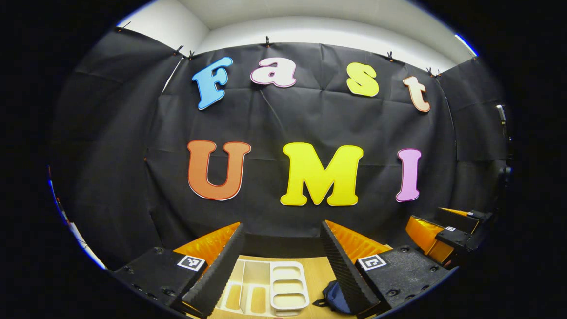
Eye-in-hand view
Prompt: Answer this for the image: pixel 401,122 closer to the camera than the table @ 316,274?
Response: no

Prompt: distance from camera to pixel 402,238? No need to be exact.
Response: I'd estimate 54 cm.

Prompt: How far from the camera would you say pixel 179,96 is? No need to be exact.
Response: Depth: 66 cm.

Prompt: depth from camera for pixel 294,109
No need to be exact.
Response: The depth is 68 cm.

Prompt: Estimate the camera's range to pixel 301,170. No need to be exact.
Response: 64 cm.

Prompt: Straight-line distance, the table @ 316,274 to pixel 396,106? No need to be exact.
Response: About 104 cm apart.

